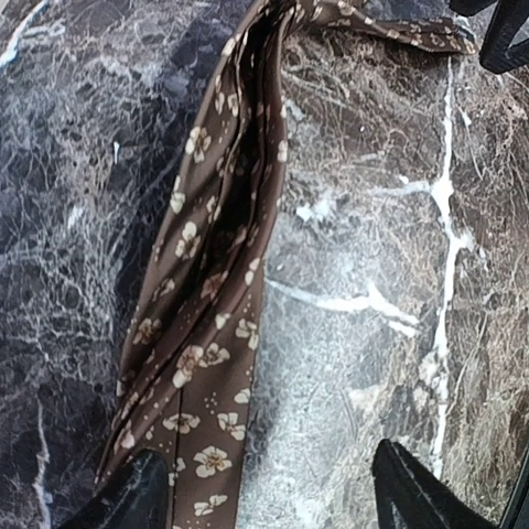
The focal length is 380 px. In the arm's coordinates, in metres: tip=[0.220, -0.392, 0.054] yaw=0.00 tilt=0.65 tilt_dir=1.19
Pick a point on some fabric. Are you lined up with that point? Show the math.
Fabric: at (192, 341)
Spot straight below the gripper: (242, 432)
Gap right in the picture ≈ -0.018 m
Gap up in the picture ≈ 0.034 m
Picture right, in the arm's axes = (cos(yaw), sin(yaw)) = (cos(0.00), sin(0.00)) = (1.000, 0.000)
Picture up, in the arm's axes = (-sin(yaw), cos(yaw)) = (0.000, 1.000)
Move = gap right × picture right + gap up × picture up = -0.018 × (1.000, 0.000) + 0.034 × (0.000, 1.000) = (-0.018, 0.034) m
Goal = tip + move = (0.220, -0.392) + (-0.018, 0.034) = (0.202, -0.358) m
Length of the move = √((-0.018)² + 0.034²) = 0.038 m
Lined up (within 0.02 m)? 0.038 ≥ 0.02, so no
